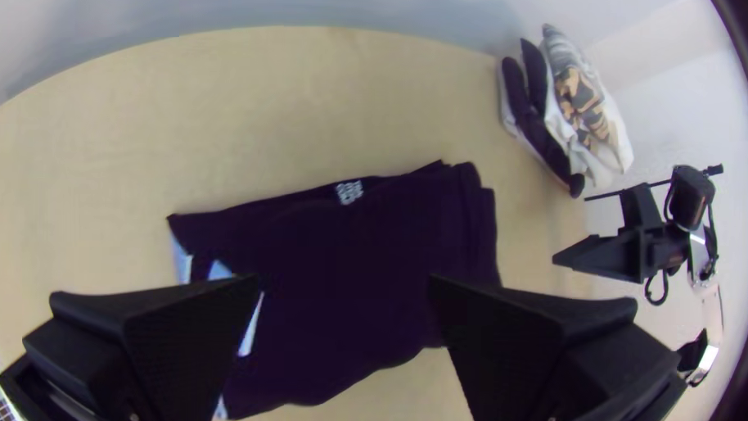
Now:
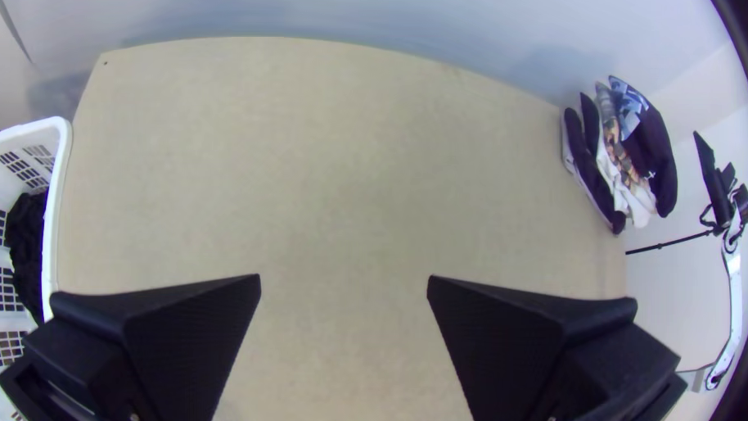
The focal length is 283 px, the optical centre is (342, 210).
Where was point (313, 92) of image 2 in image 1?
[155, 112]
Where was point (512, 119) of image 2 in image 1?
[431, 80]
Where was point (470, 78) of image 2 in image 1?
[369, 38]
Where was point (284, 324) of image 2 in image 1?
hidden
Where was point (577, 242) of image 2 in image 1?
[527, 217]
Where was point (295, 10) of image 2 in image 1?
[153, 5]
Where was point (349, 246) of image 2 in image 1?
hidden
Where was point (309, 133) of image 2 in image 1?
[153, 168]
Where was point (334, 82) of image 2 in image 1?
[180, 90]
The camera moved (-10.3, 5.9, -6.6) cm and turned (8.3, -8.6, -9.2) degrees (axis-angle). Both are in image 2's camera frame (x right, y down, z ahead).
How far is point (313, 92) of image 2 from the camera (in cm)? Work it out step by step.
Same point in image 1: (155, 112)
Lens distortion: too large to triangulate
Depth by eye ≈ 34.2 cm
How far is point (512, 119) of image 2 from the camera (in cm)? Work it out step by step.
Same point in image 1: (431, 80)
Lens distortion: too large to triangulate
Depth by eye ≈ 43.9 cm
